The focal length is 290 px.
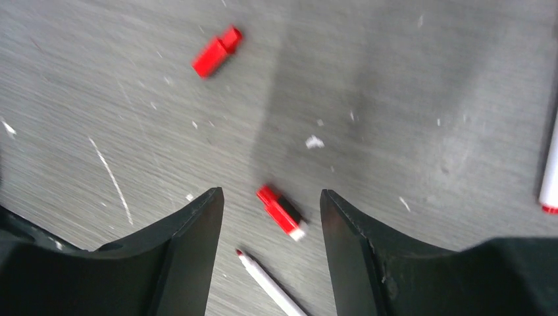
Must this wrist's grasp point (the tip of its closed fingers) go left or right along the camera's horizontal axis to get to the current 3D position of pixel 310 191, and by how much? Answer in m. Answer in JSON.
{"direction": "right", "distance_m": 0.025}

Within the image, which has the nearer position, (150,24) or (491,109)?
(491,109)

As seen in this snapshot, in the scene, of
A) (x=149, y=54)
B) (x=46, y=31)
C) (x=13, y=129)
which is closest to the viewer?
(x=149, y=54)

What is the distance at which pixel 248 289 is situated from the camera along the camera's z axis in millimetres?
229

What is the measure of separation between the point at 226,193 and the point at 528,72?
18.1 centimetres

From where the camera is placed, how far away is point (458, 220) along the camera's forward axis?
0.16 metres

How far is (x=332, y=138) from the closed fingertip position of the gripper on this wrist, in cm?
5.2

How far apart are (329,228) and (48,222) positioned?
11.79 inches

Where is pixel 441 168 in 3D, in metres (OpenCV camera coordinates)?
(0.091, 0.004, 0.156)

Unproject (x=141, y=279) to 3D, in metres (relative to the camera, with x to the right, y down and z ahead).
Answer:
(-0.029, 0.025, 0.061)

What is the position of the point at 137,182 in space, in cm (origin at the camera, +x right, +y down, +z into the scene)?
(-11.2, 1.7, 22.9)

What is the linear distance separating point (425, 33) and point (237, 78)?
10.5 centimetres

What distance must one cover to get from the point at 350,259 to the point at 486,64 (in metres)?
0.12

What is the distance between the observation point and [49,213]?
0.916 feet

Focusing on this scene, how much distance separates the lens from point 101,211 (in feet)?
0.83

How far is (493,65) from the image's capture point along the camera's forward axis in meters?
0.13

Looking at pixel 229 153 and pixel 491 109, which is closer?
pixel 491 109

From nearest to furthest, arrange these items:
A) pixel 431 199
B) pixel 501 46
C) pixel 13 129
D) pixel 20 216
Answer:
pixel 501 46 → pixel 431 199 → pixel 13 129 → pixel 20 216

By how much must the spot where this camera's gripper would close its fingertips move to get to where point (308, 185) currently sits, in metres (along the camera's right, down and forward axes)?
(0.024, -0.003, 0.034)

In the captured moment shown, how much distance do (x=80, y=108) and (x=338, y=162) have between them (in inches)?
8.00

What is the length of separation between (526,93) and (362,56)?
0.08m

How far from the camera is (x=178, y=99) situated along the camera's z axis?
19.3cm

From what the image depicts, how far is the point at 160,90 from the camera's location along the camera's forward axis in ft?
0.64

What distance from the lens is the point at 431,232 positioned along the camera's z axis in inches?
6.62

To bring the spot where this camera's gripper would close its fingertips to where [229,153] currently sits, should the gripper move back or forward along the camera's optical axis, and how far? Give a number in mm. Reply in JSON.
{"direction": "forward", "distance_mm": 44}

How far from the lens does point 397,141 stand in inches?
6.24

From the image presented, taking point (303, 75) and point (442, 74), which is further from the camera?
point (303, 75)
